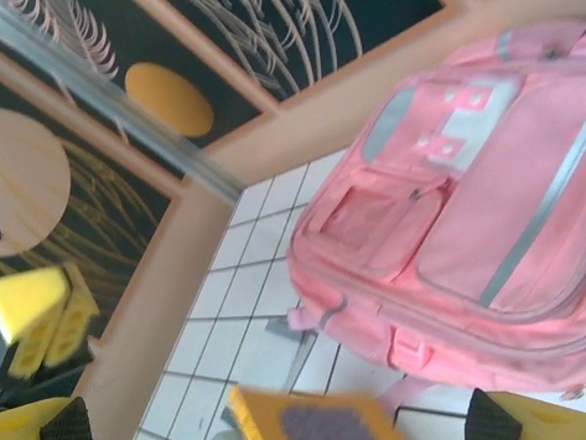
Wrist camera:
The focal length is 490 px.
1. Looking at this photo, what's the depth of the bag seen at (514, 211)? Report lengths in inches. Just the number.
16
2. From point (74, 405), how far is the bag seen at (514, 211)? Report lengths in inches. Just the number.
15
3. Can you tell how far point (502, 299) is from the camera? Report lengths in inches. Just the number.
14
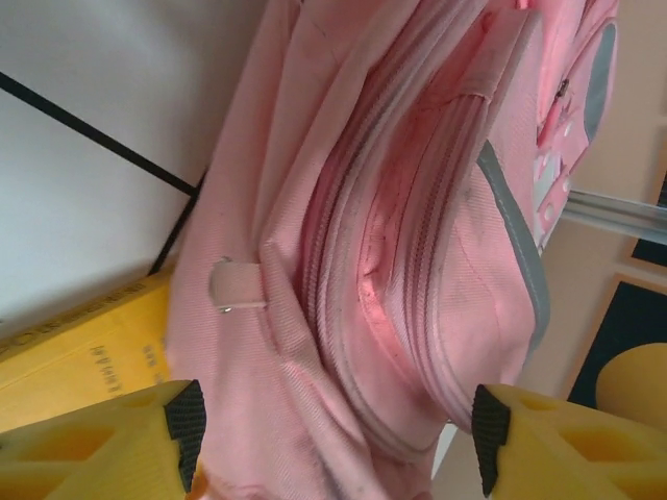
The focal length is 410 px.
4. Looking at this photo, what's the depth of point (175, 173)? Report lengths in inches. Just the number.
6
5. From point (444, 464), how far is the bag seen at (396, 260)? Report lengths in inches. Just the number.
27
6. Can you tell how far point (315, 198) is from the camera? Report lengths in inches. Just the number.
5
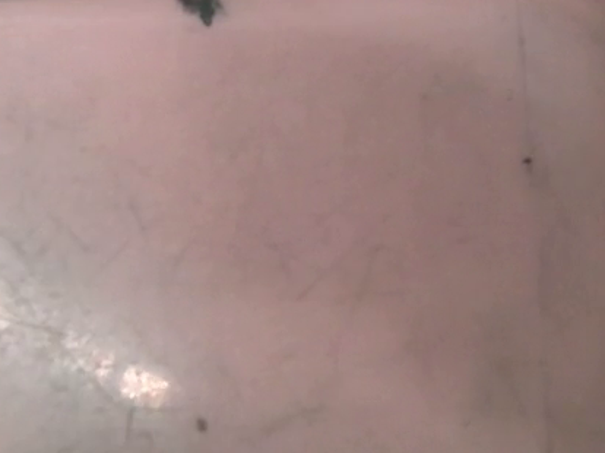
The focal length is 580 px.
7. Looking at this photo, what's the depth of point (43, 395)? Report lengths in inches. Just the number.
2
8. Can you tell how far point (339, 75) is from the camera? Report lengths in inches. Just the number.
2
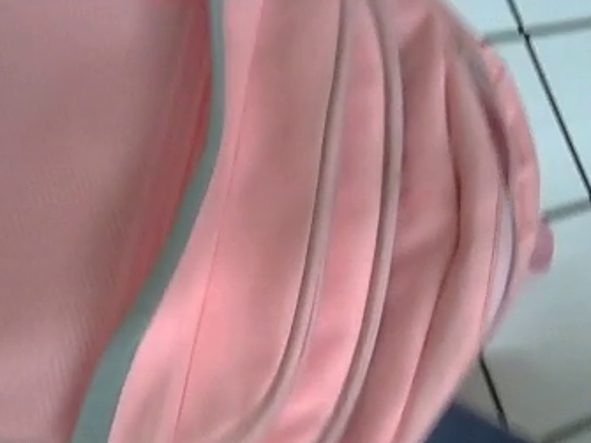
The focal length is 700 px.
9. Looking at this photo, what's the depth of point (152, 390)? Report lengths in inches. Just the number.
8
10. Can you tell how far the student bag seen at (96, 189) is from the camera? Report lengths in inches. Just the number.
8
